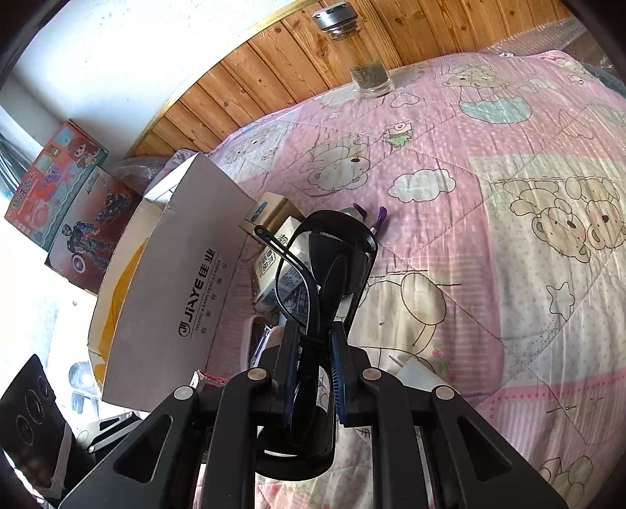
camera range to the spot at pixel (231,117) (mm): 545
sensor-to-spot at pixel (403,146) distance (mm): 246
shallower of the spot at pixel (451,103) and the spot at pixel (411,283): spot at pixel (411,283)
